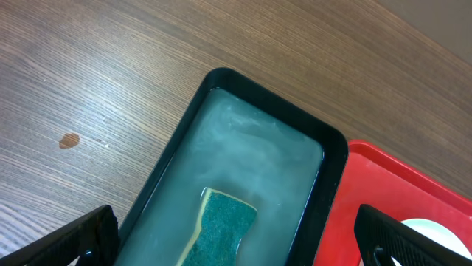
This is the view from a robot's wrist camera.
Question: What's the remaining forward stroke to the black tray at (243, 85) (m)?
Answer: 0.20 m.

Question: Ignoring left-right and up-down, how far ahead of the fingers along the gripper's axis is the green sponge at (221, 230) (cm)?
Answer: 10 cm.

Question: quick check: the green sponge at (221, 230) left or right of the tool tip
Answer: Left.

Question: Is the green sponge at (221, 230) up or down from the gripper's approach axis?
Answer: Down.

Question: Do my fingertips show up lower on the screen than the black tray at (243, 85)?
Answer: Yes.

